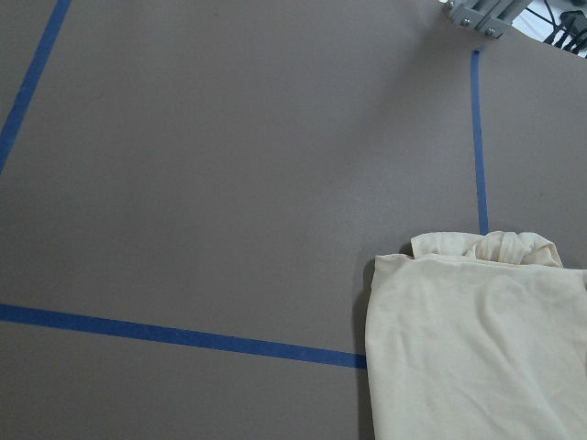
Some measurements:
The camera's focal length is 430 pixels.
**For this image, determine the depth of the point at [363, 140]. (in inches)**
The point at [363, 140] sits about 15.3 inches away.

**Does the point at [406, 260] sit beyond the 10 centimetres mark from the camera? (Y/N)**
Y

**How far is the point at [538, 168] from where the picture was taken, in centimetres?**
44.4 centimetres or so.

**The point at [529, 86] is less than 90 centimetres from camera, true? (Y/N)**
Y

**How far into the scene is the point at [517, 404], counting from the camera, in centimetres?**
Looks like 33.4 centimetres.

